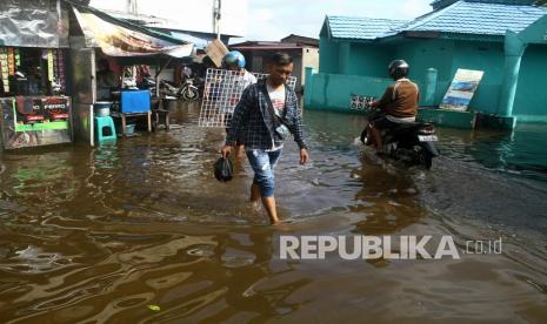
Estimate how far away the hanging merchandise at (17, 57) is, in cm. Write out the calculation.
Edge pixels: (17, 48), (17, 67)
Actual span ≈ 35.5 cm
Apparent span = 67 - 48 = 19 px
Focal length ≈ 470 px
Depth = focal length * actual span / apparent span = 470 * 35.5 / 19 = 878.2 cm
